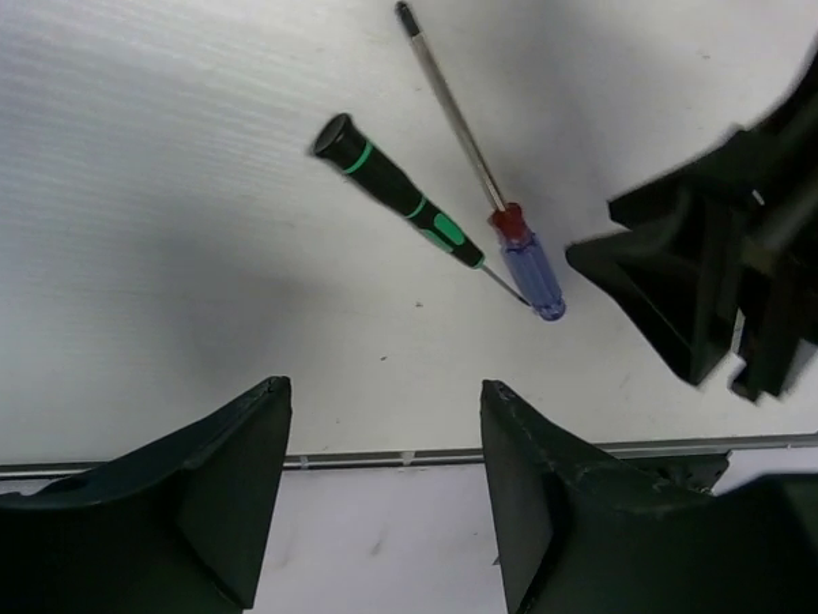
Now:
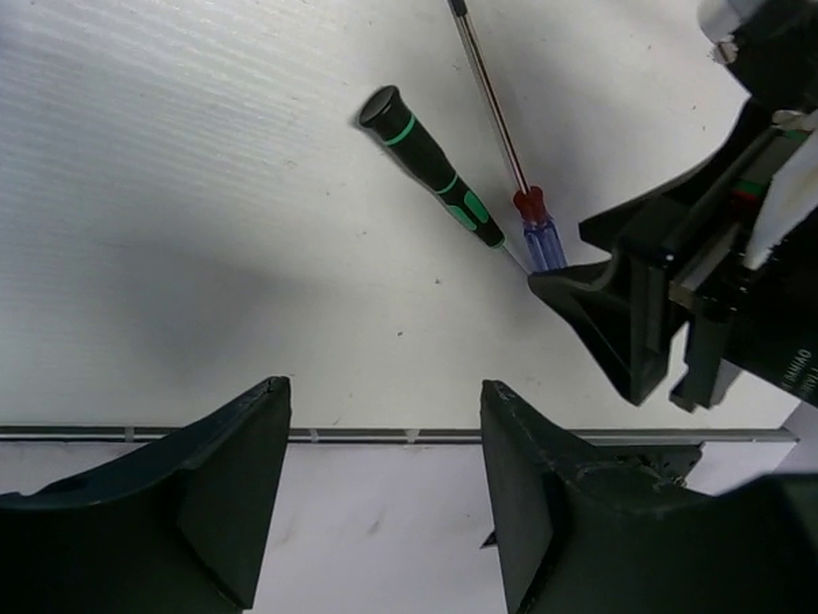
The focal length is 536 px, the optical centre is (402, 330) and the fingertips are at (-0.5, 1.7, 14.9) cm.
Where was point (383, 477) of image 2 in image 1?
[380, 499]
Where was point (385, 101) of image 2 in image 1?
[338, 130]
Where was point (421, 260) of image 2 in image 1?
[400, 283]
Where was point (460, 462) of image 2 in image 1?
[461, 481]
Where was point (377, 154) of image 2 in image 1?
[339, 182]
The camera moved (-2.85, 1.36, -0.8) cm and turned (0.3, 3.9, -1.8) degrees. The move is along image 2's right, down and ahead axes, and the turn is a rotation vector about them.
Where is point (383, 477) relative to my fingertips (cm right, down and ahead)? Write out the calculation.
Match in image 1: (380, 499)
Lens distortion: small
Corrected for the turn = (380, 499) rotated by (-0.3, -3.9, 1.8) degrees = (338, 502)
Parallax in x = 338 - 383 = -45 px
Pixels from centre = 338 - 402 = -64 px
Depth = (focal length * move right - pixels from centre * move ahead) / parallax = (536 * (-2.85) - (-64) * (-0.8)) / (-45) = (-1527.6 - 51.2) / (-45) = -1578.8 / (-45) = 35.1 cm
Right of the camera = (x - centre x) * depth / focal length = (383 - 402) * 35.1 / 536 = -1.2 cm
Down from the camera = (y - centre y) * depth / focal length = (477 - 330) * 35.1 / 536 = 9.6 cm
From the fingertips = (right, down, depth) - fingertips = (-1.2, 9.6, 35.1) - (-0.5, 1.7, 14.9) = (-0.7, 7.9, 20.2) cm
Would the fingertips close on that exact spot? no
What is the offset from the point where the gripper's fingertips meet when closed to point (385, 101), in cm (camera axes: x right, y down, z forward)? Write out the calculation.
Match in image 1: (338, 130)
Lens distortion: small
Corrected for the turn = (338, 130) rotated by (-0.3, -3.9, 1.8) degrees = (307, 129)
Parallax in x = 307 - 385 = -78 px
Pixels from centre = 307 - 402 = -95 px
Depth = (focal length * move right - pixels from centre * move ahead) / parallax = (536 * (-2.85) - (-95) * (-0.8)) / (-78) = (-1527.6 - 76) / (-78) = -1603.6 / (-78) = 20.6 cm
Right of the camera = (x - centre x) * depth / focal length = (385 - 402) * 20.6 / 536 = -0.7 cm
Down from the camera = (y - centre y) * depth / focal length = (101 - 330) * 20.6 / 536 = -8.8 cm
From the fingertips = (right, down, depth) - fingertips = (-0.7, -8.8, 20.6) - (-0.5, 1.7, 14.9) = (-0.2, -10.5, 5.7) cm
Would the fingertips close on that exact spot? no
